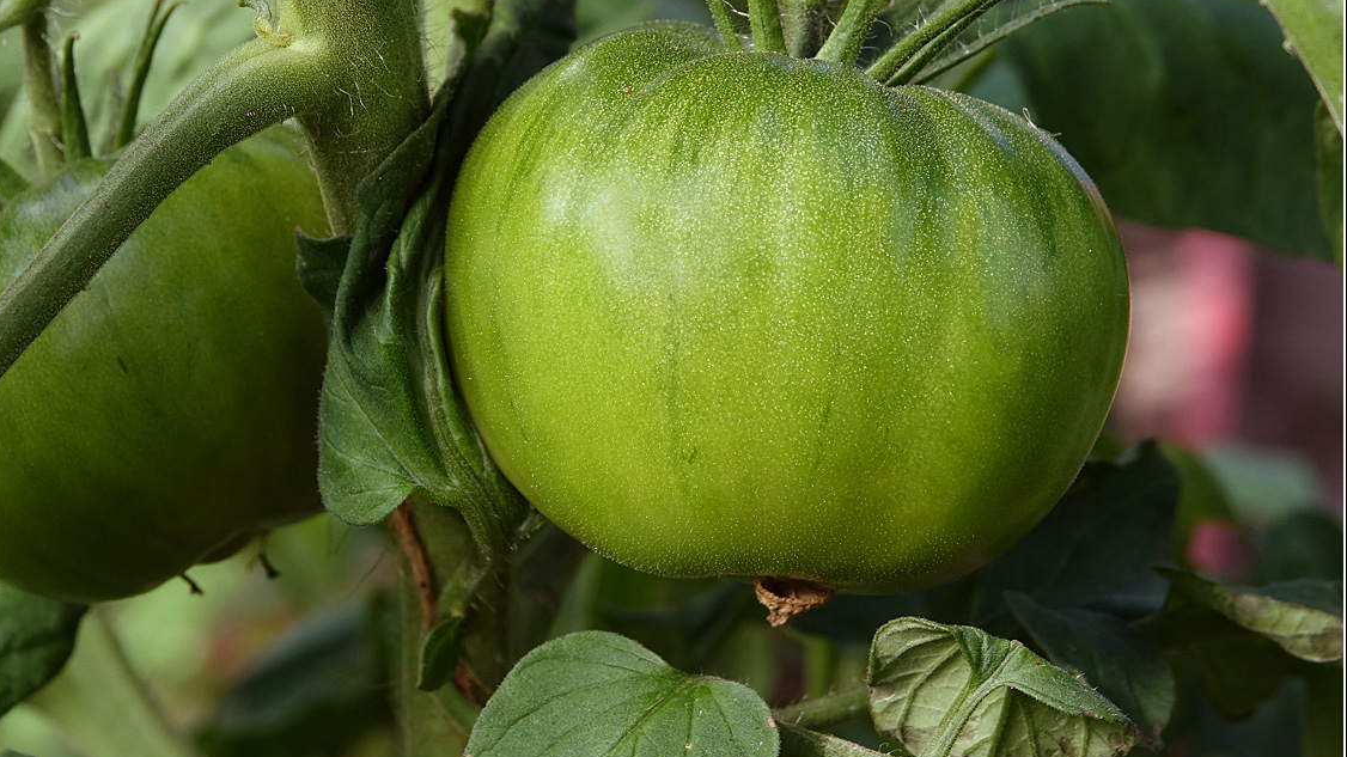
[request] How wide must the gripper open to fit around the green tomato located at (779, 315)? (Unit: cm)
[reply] Something like 8.3 cm.
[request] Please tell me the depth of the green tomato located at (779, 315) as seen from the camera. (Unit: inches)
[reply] Somewhere near 10.6 in.
